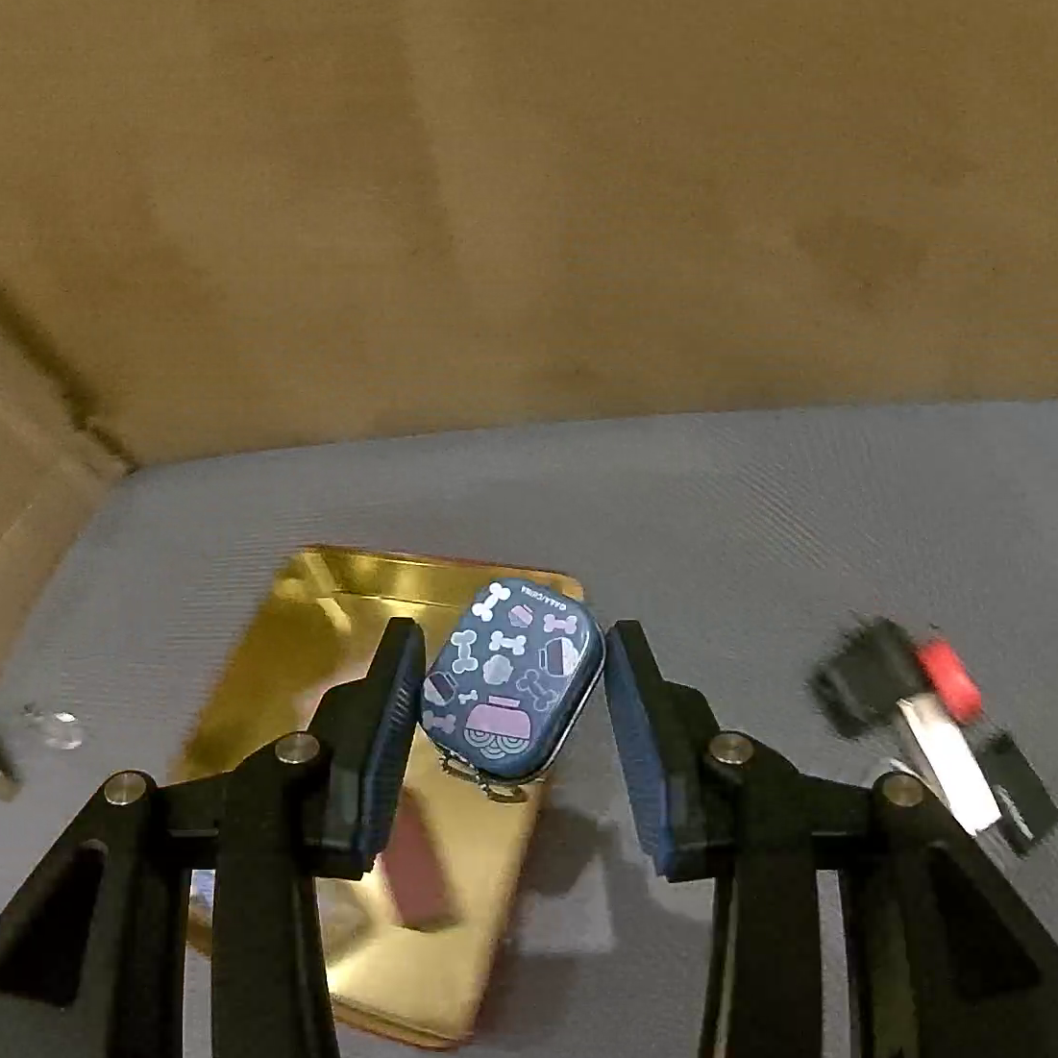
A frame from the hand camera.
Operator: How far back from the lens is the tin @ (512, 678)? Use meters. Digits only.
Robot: 0.111
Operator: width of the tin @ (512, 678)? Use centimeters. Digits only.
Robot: 3.1
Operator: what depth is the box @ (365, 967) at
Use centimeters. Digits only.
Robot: 20.4
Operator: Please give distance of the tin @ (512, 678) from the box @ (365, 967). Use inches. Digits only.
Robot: 8.8
